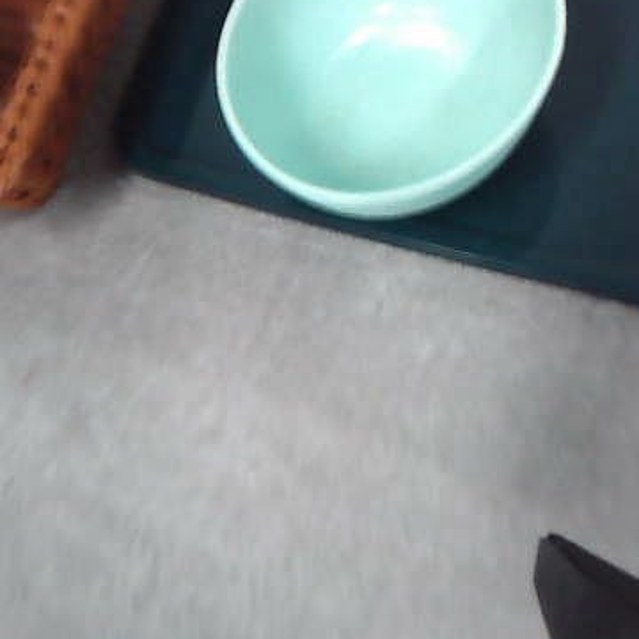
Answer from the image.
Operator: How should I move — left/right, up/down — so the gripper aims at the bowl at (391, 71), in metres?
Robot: Right by 0.061 m, then up by 0.067 m
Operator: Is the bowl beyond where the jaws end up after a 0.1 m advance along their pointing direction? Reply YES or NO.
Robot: YES
